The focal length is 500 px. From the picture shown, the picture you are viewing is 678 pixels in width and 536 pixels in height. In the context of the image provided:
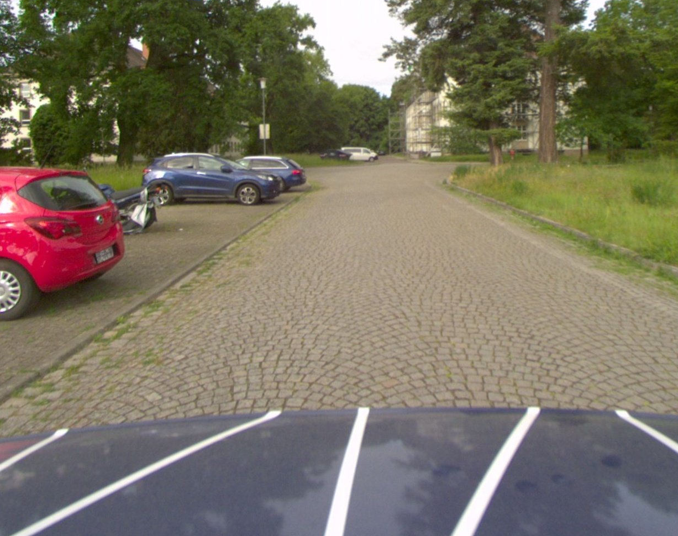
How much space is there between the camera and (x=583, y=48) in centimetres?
2112

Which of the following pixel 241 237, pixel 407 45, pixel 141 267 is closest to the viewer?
pixel 141 267

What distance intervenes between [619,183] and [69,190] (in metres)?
14.1

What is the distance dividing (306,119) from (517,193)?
6043cm

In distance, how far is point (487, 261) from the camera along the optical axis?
7.39 meters

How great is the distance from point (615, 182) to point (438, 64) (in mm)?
13515

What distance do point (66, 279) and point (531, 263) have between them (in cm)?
593

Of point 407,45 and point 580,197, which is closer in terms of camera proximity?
point 580,197

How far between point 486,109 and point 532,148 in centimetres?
3848

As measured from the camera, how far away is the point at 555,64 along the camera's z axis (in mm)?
23781

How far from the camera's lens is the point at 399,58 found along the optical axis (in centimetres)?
3076

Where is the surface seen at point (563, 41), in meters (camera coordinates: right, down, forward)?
(9.87, -9.74, 19.94)

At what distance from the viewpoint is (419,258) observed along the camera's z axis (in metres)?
7.51

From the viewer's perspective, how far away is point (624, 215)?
9409 mm

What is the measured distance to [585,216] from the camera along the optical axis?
32.2 feet

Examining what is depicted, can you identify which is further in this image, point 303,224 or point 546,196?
point 546,196

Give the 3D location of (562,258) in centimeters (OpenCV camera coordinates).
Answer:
(348, -16, 775)

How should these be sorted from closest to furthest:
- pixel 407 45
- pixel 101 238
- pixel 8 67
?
pixel 101 238
pixel 8 67
pixel 407 45

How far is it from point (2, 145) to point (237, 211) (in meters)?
26.3

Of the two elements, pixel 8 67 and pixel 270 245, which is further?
pixel 8 67

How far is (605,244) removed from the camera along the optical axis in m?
7.87

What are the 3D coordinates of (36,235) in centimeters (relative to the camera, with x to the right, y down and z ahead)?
(-297, -36, 519)

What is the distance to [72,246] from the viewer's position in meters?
5.44
